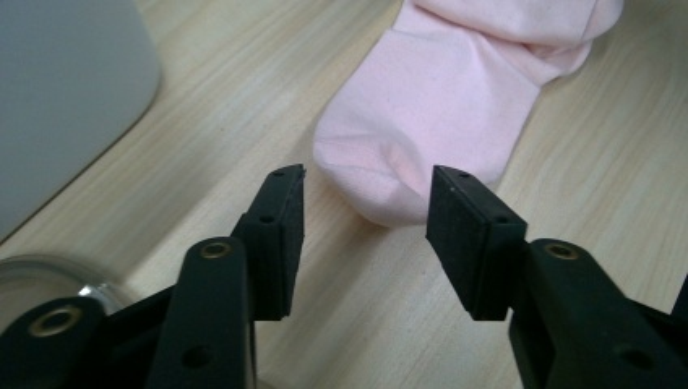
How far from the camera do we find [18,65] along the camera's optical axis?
9.0 centimetres

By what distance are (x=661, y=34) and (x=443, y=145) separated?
159mm

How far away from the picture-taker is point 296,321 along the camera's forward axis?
0.436ft

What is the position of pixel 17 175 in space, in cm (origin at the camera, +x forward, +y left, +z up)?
(11.3, 10.6, 0.6)

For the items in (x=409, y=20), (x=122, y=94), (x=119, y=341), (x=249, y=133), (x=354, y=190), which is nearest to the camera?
(x=119, y=341)

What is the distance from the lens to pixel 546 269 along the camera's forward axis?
0.192 feet

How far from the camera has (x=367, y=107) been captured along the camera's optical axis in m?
0.149

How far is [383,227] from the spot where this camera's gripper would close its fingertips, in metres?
0.038

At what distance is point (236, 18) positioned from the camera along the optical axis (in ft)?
0.554

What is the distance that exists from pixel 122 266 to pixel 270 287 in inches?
3.61

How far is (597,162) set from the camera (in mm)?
170

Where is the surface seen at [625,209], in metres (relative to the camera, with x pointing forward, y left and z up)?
(0.164, -0.132, -0.007)

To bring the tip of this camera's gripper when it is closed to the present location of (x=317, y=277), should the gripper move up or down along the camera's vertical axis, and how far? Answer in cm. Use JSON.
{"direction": "down", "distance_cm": 3.1}

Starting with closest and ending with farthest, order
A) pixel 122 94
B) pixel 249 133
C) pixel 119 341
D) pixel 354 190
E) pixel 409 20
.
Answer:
pixel 119 341, pixel 354 190, pixel 122 94, pixel 249 133, pixel 409 20

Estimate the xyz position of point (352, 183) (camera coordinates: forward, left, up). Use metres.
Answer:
(0.106, -0.003, 0.003)

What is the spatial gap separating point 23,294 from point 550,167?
221 millimetres

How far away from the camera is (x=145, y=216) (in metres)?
0.138

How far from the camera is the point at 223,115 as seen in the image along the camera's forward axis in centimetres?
15.4

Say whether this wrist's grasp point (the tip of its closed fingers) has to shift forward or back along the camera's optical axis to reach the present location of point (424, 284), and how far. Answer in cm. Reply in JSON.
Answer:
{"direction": "forward", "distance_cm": 3.1}

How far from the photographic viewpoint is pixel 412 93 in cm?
16.1

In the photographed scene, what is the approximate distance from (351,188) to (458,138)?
0.249 ft

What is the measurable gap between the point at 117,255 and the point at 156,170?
0.117 feet

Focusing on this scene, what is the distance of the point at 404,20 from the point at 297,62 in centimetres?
6.0

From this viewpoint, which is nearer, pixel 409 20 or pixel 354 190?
pixel 354 190

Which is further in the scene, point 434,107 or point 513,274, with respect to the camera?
point 434,107

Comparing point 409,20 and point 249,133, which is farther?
point 409,20

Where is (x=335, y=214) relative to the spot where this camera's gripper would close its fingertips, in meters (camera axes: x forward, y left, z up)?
(0.035, 0.014, -0.006)
